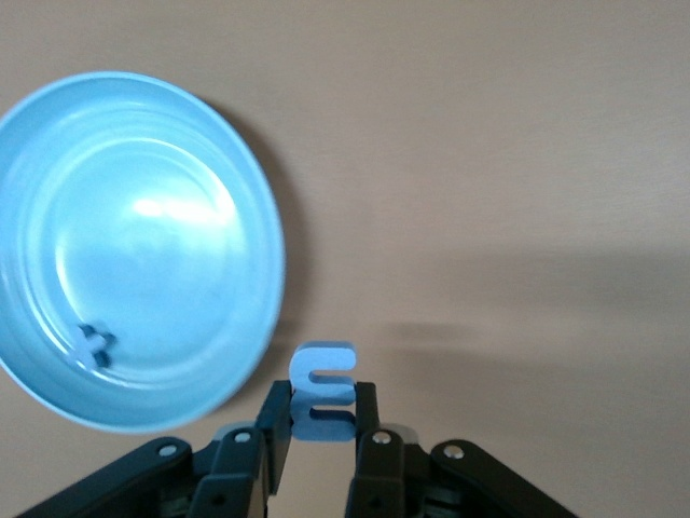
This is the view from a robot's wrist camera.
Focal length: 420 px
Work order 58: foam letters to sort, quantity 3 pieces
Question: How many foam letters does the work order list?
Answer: 3 pieces

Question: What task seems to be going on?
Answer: A gripper seems to be moving small blue letters to or from a blue plate.

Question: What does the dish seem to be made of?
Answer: Shiny plastic

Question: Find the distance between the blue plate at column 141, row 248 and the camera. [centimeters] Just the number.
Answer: 25.2

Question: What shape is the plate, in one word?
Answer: Round

